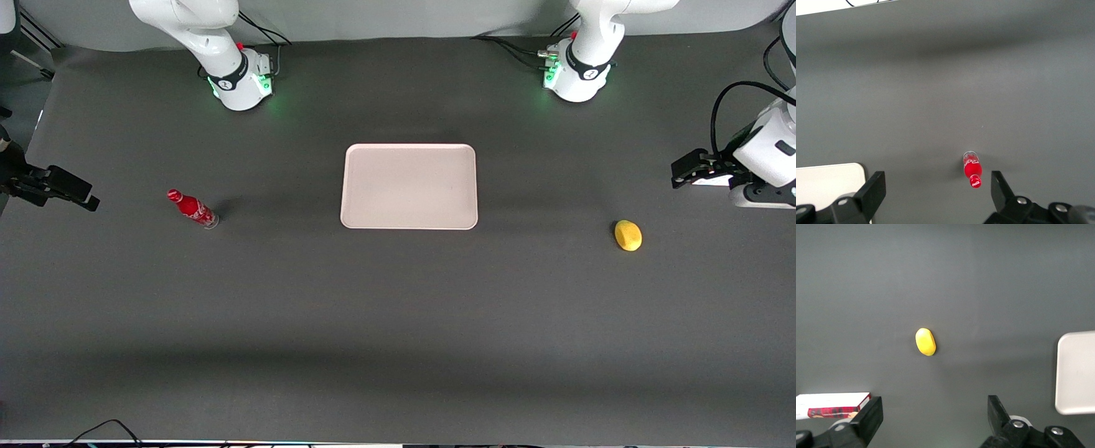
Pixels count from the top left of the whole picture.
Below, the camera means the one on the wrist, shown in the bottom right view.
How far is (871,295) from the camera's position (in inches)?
20.92

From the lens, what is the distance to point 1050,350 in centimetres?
55.6

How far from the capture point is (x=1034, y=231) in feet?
1.586

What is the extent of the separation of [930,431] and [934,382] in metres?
0.185

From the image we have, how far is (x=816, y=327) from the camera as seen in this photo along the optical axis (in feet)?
1.829

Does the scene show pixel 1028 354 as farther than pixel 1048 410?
No

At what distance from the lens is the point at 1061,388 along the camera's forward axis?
1.904 feet

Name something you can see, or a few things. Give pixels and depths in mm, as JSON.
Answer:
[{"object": "lemon", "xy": [925, 341], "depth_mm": 513}, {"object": "red cookie box", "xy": [836, 407], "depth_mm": 525}]

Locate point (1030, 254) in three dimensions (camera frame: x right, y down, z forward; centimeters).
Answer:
(23.1, -23.2, 49.5)

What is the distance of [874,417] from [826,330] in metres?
0.539

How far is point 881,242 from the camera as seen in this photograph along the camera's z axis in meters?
0.500

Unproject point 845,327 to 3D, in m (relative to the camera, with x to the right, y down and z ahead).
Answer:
(-0.313, -0.036, 0.555)

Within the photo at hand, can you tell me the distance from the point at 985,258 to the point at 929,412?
20.20 inches

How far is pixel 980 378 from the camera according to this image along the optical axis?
0.578 meters

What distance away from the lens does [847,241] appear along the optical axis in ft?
1.648

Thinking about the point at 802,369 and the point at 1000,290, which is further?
the point at 802,369

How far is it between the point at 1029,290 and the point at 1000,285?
84mm
